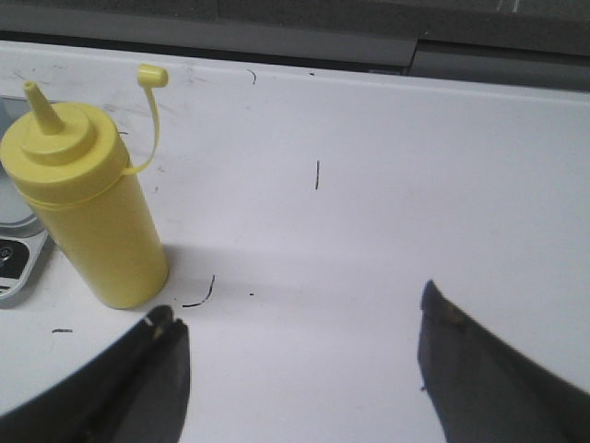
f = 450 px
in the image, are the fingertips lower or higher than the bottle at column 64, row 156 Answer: The fingertips are lower in the image.
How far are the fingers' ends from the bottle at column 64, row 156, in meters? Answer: 0.175 m, roughly.
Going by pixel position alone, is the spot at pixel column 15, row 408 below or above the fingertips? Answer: The spot at pixel column 15, row 408 appears below the fingertips in the image.
